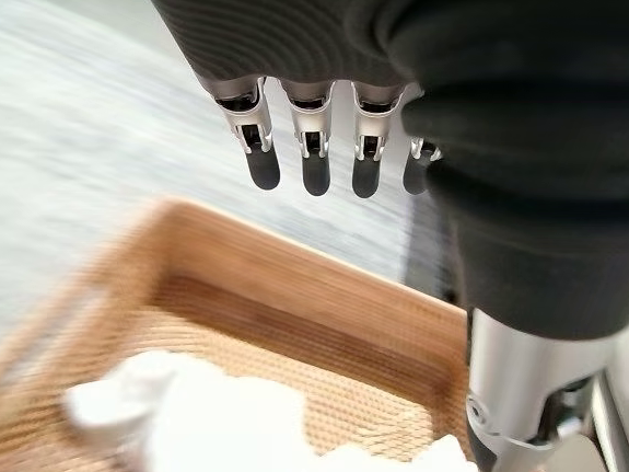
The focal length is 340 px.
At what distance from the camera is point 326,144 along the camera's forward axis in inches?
6.57

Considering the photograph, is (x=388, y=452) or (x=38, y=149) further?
(x=38, y=149)

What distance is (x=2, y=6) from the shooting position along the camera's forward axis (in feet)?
2.996

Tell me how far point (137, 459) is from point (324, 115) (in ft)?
0.859

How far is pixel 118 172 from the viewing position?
0.646 m

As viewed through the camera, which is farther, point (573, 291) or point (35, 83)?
point (35, 83)

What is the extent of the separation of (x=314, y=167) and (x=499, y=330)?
13.1cm

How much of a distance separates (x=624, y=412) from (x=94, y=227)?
2.289 ft

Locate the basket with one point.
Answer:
(304, 319)

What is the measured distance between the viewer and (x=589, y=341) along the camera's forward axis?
57 millimetres

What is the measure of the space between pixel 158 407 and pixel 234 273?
0.142 meters

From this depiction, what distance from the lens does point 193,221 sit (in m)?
0.327

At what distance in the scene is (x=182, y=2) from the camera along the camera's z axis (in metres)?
0.073

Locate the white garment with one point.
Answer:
(229, 437)

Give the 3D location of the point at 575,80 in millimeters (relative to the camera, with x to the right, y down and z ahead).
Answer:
(32, -19, 42)

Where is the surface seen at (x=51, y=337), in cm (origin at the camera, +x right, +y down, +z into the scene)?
(-16.3, 6.4, 21.7)

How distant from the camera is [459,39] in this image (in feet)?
0.160

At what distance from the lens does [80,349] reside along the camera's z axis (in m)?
0.259

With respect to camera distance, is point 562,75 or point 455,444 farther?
point 455,444
